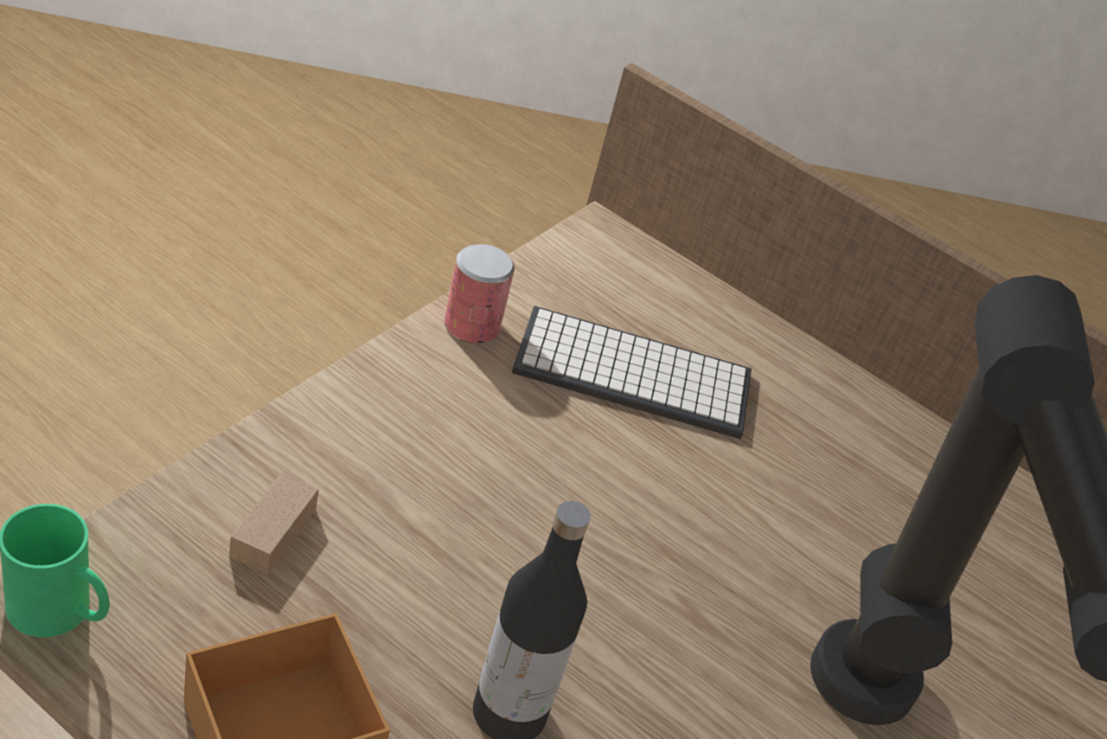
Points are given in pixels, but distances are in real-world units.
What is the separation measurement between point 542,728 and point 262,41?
8.736 ft

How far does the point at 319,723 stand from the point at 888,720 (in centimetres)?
59.4

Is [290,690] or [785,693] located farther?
[785,693]

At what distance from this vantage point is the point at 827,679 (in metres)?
1.489

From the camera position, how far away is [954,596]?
5.429 feet

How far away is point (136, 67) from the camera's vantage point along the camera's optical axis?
3521mm

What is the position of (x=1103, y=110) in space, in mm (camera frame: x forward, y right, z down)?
(3706, 1446, -681)

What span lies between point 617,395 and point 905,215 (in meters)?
2.203

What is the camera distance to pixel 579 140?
145.43 inches

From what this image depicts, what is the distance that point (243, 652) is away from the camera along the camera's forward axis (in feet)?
4.364

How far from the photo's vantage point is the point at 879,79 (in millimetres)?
3667

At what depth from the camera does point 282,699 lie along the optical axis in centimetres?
136.6

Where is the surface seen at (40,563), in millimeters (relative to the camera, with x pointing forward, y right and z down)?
(1402, -511, 193)

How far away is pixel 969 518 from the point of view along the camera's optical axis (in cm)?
130.9

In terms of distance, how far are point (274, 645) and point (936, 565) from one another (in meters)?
0.639

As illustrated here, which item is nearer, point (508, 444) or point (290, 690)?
point (290, 690)

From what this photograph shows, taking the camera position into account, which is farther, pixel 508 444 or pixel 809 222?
pixel 809 222
